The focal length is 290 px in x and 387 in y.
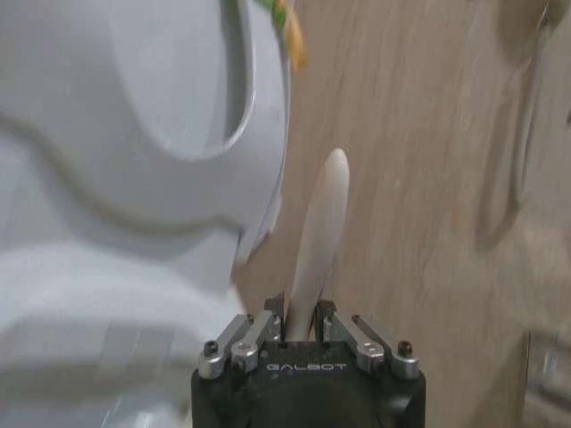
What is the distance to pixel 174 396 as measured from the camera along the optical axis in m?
0.36

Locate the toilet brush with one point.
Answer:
(320, 241)
